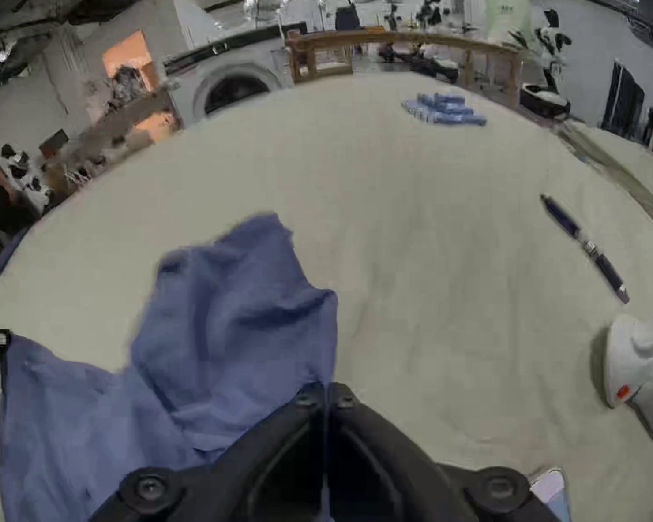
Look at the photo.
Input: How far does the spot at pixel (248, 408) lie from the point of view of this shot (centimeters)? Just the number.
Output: 15.6
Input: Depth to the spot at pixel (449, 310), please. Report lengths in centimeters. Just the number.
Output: 15.9
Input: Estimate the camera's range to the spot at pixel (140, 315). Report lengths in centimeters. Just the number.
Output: 19.8
